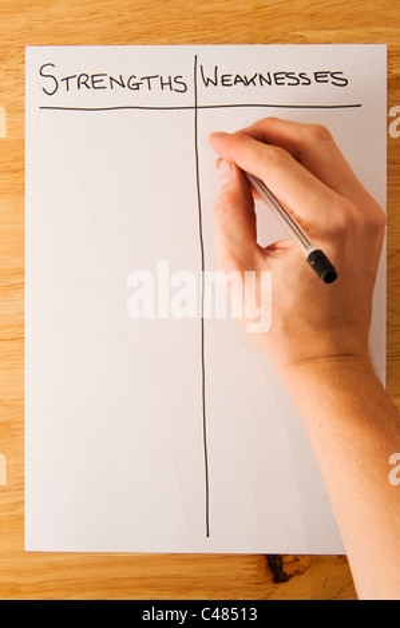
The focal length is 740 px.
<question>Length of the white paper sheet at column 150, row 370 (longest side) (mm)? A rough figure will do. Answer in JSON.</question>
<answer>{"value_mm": 307}</answer>
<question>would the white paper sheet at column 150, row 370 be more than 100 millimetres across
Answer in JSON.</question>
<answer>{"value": true}</answer>
